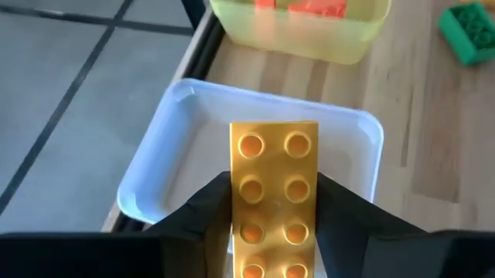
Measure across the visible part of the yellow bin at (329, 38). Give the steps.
Real size ≈ 17.2 cm
Opposite edges: (226, 32), (378, 32)
Size in the image = 378 - 226 = 152 px
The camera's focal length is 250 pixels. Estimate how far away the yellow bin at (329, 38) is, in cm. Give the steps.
Distance from the camera = focal length × real size / size in the image = 250 × 17.2 / 152 = 28.3 cm
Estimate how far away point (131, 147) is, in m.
1.30
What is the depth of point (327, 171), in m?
0.24
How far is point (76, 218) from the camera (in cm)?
119.8
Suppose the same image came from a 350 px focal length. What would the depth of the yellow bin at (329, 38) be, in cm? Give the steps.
Distance from the camera = focal length × real size / size in the image = 350 × 17.2 / 152 = 39.6 cm
